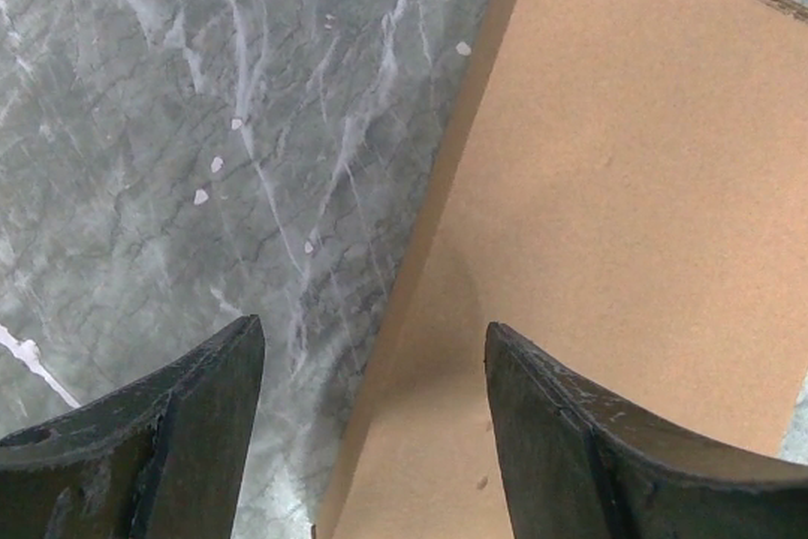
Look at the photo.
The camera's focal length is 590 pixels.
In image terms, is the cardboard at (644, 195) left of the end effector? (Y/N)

N

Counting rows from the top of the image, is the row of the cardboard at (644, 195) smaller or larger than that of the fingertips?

Smaller.

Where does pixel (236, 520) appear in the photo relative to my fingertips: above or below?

Below.

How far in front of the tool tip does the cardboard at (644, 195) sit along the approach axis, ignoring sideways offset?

3.9 cm.

